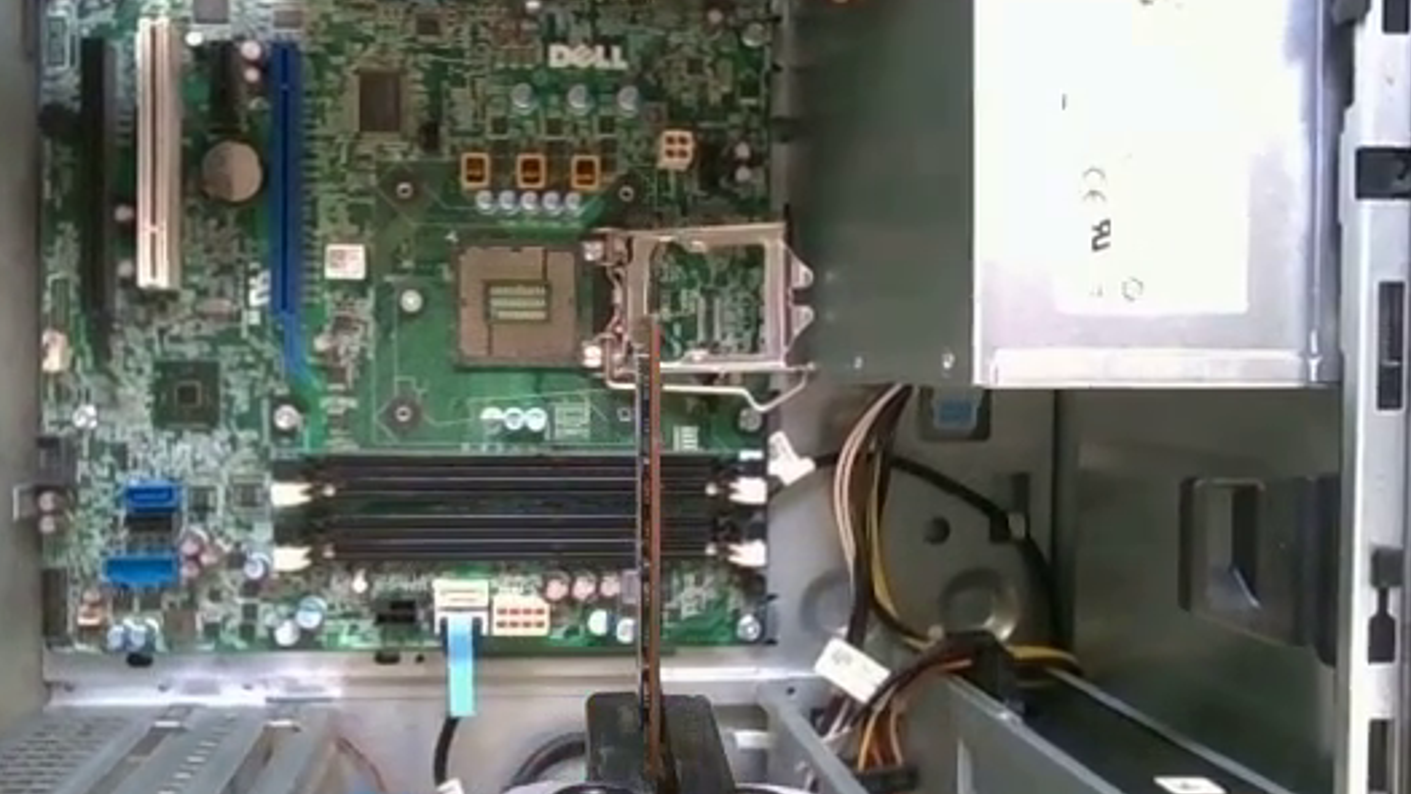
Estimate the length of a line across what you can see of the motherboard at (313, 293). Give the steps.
Physical span ≈ 24.5 cm
Edge pixels: (45, 285), (793, 308)
Span in the image = √((793 − 45)² + (308 − 285)²) = 748 px
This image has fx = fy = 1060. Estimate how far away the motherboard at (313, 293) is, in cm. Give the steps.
Depth = focal length × physical span ÷ span in the image = 1060 × 24.5 ÷ 748 = 34.7 cm
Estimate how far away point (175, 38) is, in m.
0.340
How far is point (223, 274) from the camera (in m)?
0.352
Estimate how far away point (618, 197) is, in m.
0.359
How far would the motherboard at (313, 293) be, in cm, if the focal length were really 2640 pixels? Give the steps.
Depth = focal length × physical span ÷ span in the image = 2640 × 24.5 ÷ 748 = 86.5 cm
